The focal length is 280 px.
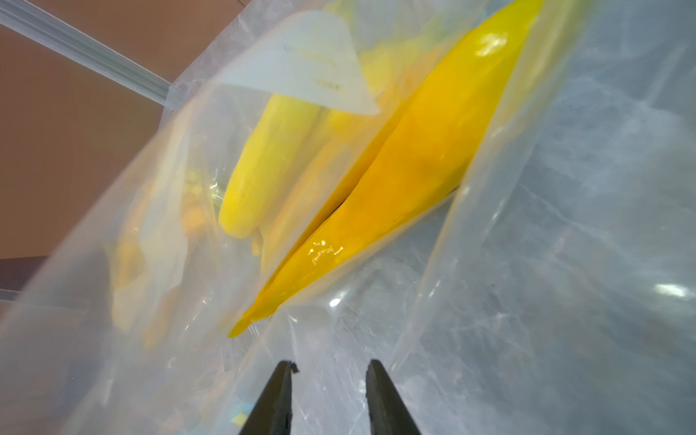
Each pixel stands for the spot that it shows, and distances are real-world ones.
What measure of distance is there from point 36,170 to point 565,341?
2.549 ft

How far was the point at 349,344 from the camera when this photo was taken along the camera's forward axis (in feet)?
0.60

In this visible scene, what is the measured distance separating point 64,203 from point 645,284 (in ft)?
2.56

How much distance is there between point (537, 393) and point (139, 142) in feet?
2.59

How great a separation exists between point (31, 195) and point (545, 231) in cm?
75.9

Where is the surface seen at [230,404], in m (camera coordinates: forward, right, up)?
(0.236, -0.102, -0.150)

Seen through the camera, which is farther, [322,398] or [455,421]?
[322,398]

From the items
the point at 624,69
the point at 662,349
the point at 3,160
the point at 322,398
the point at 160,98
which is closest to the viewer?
the point at 662,349

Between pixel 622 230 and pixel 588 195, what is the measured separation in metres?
0.02

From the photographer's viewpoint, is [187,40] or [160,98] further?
[160,98]

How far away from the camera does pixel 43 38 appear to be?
502mm

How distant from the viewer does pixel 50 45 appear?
1.680ft

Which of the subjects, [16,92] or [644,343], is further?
[16,92]

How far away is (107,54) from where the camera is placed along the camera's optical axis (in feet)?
1.86

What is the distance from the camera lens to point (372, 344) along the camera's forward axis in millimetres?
172

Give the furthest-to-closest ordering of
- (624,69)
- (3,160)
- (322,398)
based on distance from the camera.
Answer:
(3,160)
(322,398)
(624,69)

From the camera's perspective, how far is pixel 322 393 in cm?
18.5

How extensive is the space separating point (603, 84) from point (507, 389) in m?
0.14

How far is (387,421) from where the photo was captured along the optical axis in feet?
0.22

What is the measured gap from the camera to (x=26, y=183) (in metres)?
0.47

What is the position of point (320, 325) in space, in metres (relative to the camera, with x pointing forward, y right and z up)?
(0.199, -0.021, -0.072)

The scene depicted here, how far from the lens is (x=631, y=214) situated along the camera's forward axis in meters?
0.12

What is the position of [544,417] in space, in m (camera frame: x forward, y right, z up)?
(0.120, 0.079, -0.076)
